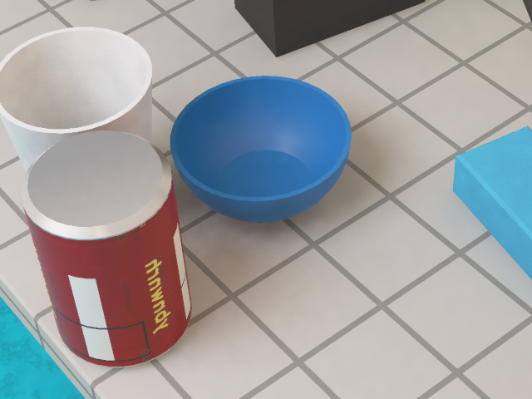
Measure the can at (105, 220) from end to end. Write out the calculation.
Actual span ≈ 12.6 cm
Endpoints: (83, 133), (141, 363)
Apparent span = √((141 - 83)² + (363 - 133)²) = 237 px
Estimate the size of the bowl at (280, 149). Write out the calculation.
Actual span ≈ 10.2 cm
Endpoints: (170, 149), (349, 149)
Apparent span = 349 - 170 = 179 px
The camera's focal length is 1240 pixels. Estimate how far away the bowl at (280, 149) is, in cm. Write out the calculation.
Depth = focal length × actual span / apparent span = 1240 × 10.2 / 179 = 70.7 cm
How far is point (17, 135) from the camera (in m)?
0.650
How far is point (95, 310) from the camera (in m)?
0.619
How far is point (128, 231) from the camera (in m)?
0.583
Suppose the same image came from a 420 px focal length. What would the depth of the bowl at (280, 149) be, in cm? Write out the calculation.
Depth = focal length × actual span / apparent span = 420 × 10.2 / 179 = 23.9 cm
